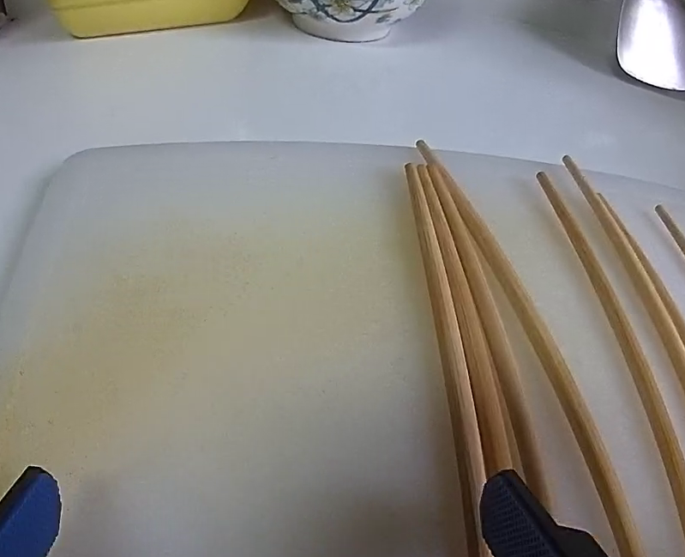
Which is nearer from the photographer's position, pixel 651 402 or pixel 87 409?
pixel 87 409

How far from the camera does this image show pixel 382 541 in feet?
0.383

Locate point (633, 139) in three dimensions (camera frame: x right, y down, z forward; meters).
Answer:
(0.190, -0.092, 0.296)

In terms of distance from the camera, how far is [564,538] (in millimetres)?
80

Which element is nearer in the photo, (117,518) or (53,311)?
(117,518)

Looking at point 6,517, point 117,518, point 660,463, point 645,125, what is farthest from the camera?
point 645,125

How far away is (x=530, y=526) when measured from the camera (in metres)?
0.087

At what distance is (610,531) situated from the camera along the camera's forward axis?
122 millimetres

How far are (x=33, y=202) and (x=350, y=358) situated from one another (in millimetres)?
149

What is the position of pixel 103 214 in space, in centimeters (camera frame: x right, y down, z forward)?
(-8.6, -2.4, 17.6)

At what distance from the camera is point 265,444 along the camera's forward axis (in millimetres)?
129

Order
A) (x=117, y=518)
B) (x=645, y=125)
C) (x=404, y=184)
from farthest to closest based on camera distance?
(x=645, y=125), (x=404, y=184), (x=117, y=518)

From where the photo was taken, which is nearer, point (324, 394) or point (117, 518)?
point (117, 518)

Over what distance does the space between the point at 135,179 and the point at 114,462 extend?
0.112 meters

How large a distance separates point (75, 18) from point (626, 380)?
35.3 centimetres

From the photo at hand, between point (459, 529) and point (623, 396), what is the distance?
7.5cm

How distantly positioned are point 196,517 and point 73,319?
0.241 ft

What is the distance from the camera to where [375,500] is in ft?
0.404

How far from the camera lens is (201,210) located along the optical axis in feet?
0.593

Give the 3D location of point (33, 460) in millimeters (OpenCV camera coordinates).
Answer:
(-81, 47, 115)

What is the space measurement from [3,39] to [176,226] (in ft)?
0.918

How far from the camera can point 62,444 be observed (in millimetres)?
120

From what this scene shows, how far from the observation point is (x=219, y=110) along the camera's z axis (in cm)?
24.6
